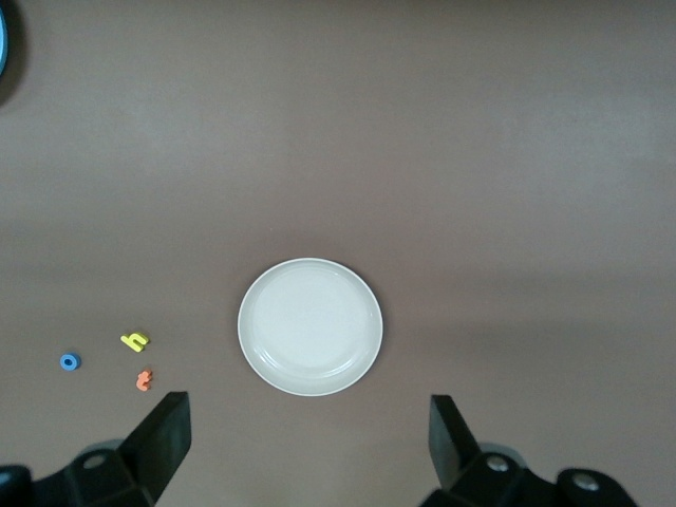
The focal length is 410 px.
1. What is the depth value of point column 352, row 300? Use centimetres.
57.0 centimetres
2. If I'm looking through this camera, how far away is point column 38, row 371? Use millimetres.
608 millimetres
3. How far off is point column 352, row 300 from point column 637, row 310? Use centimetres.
40.1 centimetres
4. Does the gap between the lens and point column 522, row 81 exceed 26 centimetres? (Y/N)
Y
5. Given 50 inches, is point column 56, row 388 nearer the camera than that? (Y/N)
Y
